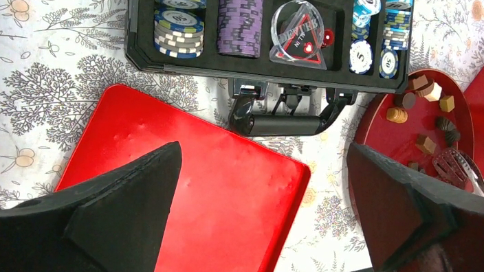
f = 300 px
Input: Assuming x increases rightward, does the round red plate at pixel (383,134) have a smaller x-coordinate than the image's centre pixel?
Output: no
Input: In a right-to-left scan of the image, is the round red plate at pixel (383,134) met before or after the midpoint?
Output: before
